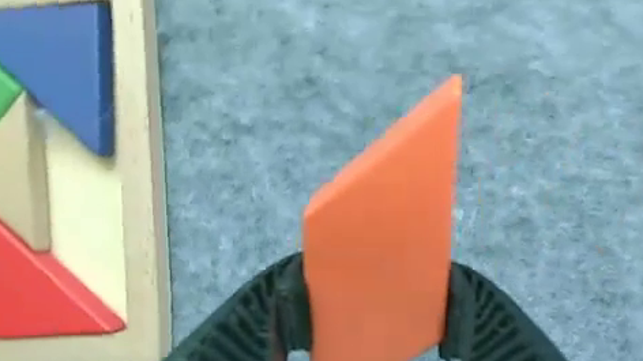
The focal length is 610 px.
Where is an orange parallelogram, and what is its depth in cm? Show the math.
Location: (378, 225)
Endpoints: (303, 241), (450, 252)
Size in pixels = sqrt((450 - 303)^2 + (252 - 241)^2) = 147 px
True size ≈ 2.7 cm
Distance = focal length * true size / size in pixels = 610 * 2.7 / 147 = 11.2 cm
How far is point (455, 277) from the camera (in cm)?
11.7
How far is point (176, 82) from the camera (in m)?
0.189
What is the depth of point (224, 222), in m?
0.184
